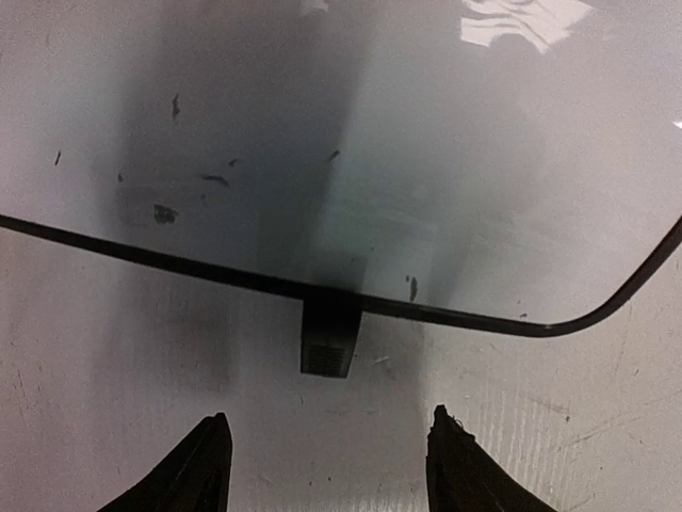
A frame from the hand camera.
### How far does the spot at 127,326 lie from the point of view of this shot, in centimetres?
About 11 centimetres from the camera.

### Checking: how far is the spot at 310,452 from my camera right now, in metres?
Maybe 0.11 metres.

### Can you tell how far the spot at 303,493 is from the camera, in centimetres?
It's roughly 10 centimetres from the lens.

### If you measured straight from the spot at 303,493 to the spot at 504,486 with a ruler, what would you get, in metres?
Roughly 0.07 metres.

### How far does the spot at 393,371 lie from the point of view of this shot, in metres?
Its depth is about 0.11 metres.

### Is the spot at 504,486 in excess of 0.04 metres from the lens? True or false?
true

